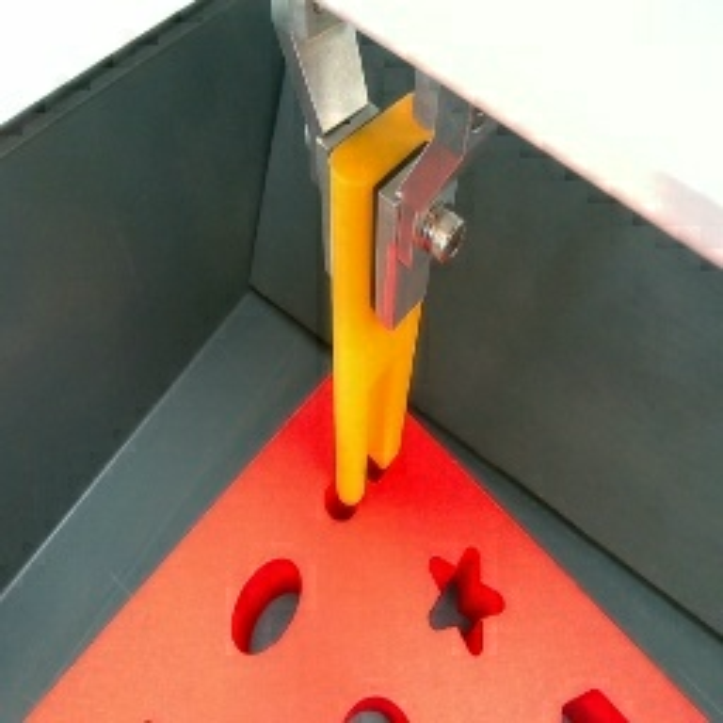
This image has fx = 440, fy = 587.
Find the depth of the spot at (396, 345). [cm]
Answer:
16.6cm
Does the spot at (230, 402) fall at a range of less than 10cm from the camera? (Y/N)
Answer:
N
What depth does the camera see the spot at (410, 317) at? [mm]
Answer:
160mm
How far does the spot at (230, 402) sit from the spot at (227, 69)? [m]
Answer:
0.169m
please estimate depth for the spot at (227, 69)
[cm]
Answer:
29.0cm
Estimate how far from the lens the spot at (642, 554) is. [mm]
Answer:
259mm
